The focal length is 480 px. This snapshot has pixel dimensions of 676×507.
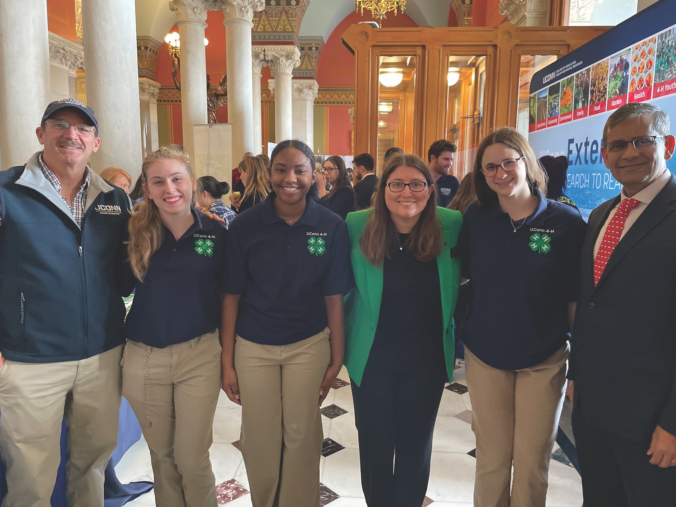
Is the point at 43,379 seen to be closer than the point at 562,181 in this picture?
Yes

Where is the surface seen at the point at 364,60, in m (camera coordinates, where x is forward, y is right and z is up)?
(4.89, 0.27, 1.98)

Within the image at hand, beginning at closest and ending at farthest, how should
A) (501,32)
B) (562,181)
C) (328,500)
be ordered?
1. (328,500)
2. (562,181)
3. (501,32)

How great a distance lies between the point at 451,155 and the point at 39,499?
12.7 ft

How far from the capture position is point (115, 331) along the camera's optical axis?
183 centimetres

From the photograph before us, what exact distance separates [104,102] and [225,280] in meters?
3.08

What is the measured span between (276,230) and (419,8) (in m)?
16.2

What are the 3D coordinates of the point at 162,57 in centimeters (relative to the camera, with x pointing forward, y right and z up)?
(1794, -662, 738)

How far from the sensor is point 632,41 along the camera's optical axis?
317 cm

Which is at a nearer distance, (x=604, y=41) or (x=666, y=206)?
(x=666, y=206)

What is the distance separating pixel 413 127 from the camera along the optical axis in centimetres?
526

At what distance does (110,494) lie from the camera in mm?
2273

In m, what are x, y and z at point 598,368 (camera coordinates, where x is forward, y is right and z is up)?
(1.49, 0.81, -0.36)

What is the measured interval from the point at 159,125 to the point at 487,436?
19886mm

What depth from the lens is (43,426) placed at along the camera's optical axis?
1688mm

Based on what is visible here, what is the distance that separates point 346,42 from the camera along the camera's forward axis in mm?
5008

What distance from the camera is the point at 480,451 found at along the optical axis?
186 cm

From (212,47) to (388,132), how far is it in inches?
591

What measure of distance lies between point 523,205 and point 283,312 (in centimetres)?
97

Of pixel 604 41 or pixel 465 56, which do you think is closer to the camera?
pixel 604 41

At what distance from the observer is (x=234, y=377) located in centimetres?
189

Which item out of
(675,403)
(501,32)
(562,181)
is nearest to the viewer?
(675,403)

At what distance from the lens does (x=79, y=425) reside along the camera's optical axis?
1825 millimetres
